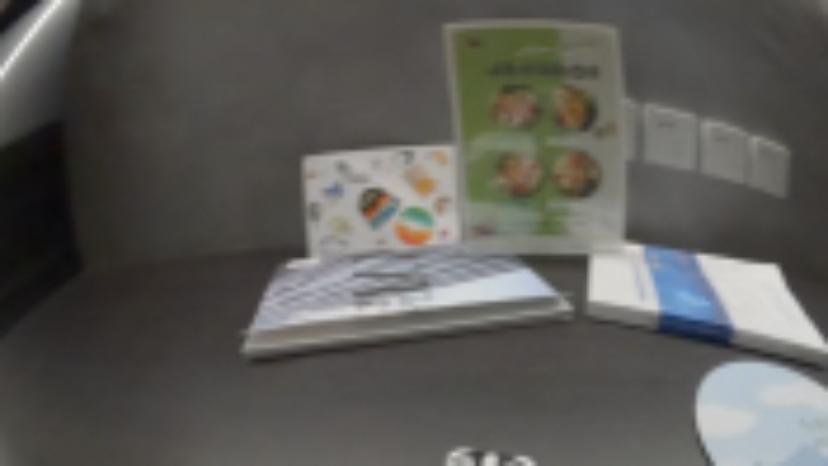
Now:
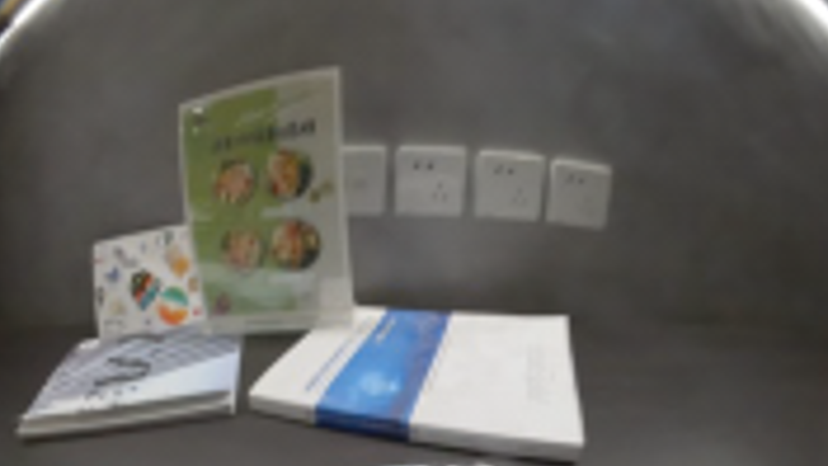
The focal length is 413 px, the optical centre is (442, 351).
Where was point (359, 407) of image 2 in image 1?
[693, 314]
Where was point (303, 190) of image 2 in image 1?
[588, 126]
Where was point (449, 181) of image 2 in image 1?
[684, 140]
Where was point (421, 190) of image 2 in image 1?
[664, 145]
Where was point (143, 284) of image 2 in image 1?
[376, 202]
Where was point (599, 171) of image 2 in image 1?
[782, 151]
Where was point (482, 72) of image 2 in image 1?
[702, 56]
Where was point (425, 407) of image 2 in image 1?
[737, 317]
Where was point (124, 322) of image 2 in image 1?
[348, 241]
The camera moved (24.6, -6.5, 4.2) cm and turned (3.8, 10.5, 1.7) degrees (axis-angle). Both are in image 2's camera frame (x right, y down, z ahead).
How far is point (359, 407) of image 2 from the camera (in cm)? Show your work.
Same point in image 1: (693, 314)
Lens distortion: too large to triangulate
Depth by eye: about 34.3 cm
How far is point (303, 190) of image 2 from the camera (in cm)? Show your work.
Same point in image 1: (588, 126)
Lens distortion: too large to triangulate
Depth by eye: about 42.3 cm
